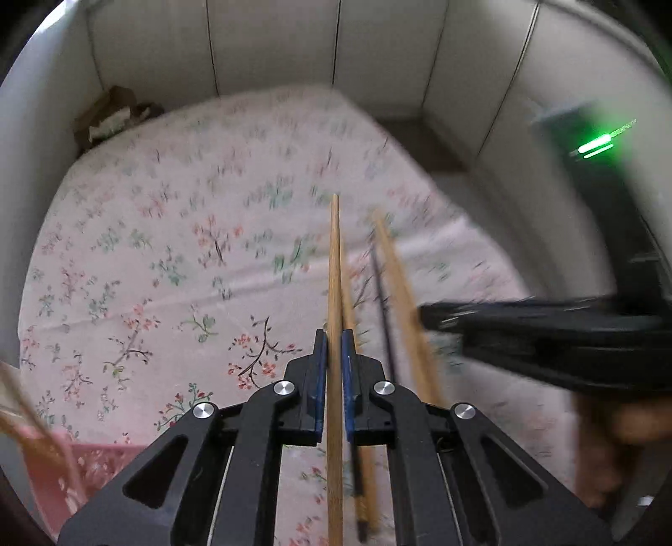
[request] The point at (144, 108) is how far from the camera, in centimetres? Roughly is fine. Number only.
[reply] 42
[request] Looking at this photo, what's the depth of the point at (399, 179), in centimetres? Roughly is fine. Number only.
[reply] 27
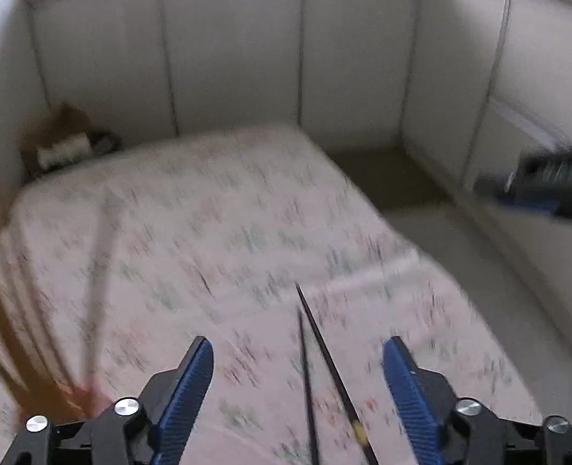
[request] The point at (64, 340) is how far from the camera, in centimetres? Roughly is fine. Number only.
[reply] 28
[request] Looking at this photo, what's the depth of the point at (348, 342), in centimetres? Roughly is fine. Number only.
[reply] 29
